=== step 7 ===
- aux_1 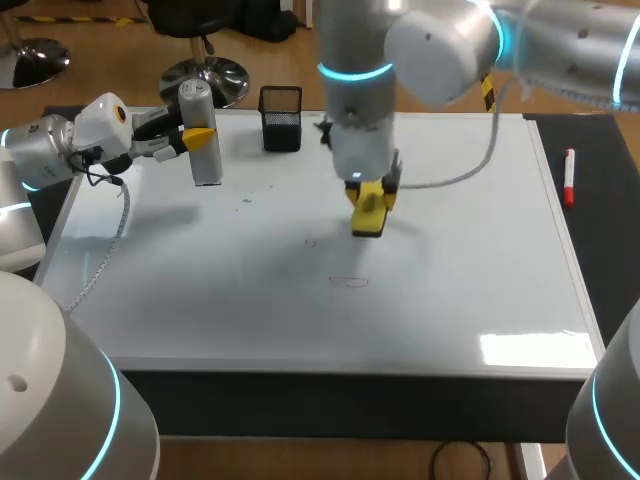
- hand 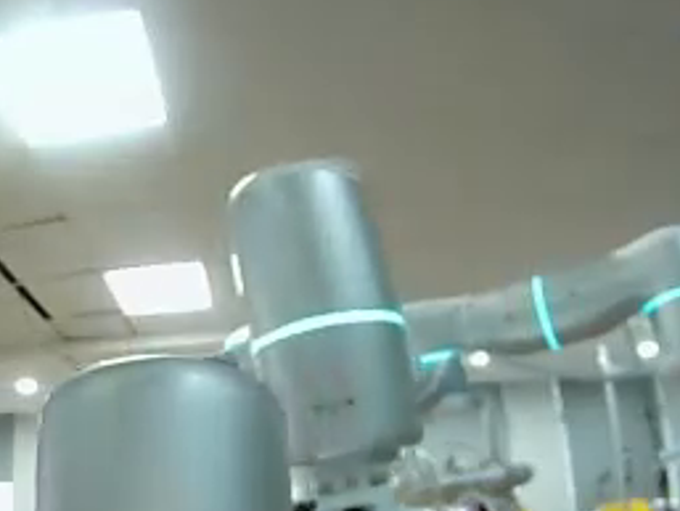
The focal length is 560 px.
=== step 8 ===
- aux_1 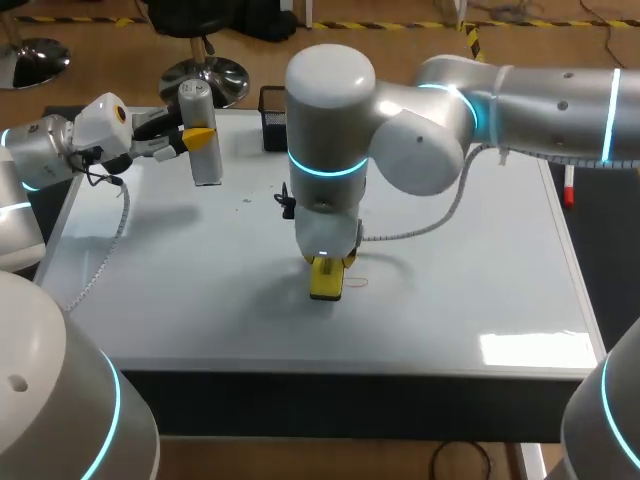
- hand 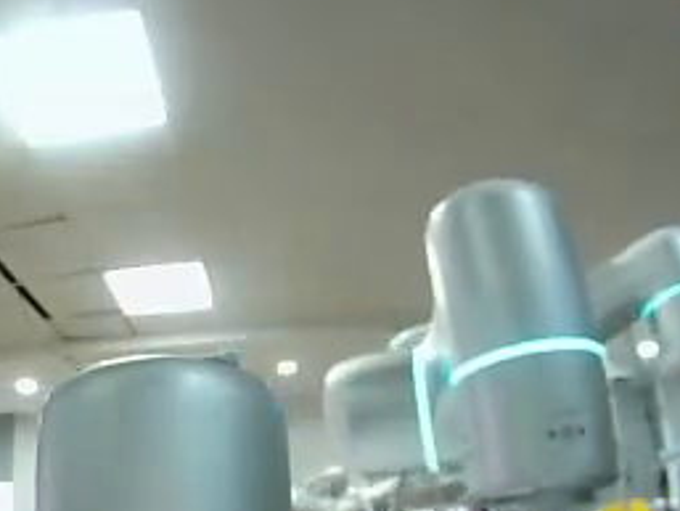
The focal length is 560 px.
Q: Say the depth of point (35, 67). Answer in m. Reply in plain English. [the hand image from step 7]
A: Seen from the camera, point (35, 67) lies at a depth of 1.71 meters.
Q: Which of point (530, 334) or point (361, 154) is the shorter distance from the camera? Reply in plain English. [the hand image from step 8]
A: Checking point (530, 334) against point (361, 154), the one with less depth is point (530, 334).
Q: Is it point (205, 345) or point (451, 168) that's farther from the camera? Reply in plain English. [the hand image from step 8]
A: When point (205, 345) and point (451, 168) are compared by camera distance, the farther is point (205, 345).
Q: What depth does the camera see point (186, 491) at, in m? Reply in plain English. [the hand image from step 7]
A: Point (186, 491) has a depth from the camera of 0.08 meters.
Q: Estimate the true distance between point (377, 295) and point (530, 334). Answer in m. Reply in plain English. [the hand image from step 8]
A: The straight-line distance between point (377, 295) and point (530, 334) is 3.73 meters.
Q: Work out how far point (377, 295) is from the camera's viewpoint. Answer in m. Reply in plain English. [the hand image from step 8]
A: The distance from the camera to point (377, 295) is 4.02 meters.
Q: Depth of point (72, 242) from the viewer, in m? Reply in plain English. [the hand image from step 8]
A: From the look of it, point (72, 242) is 2.82 meters from the camera.
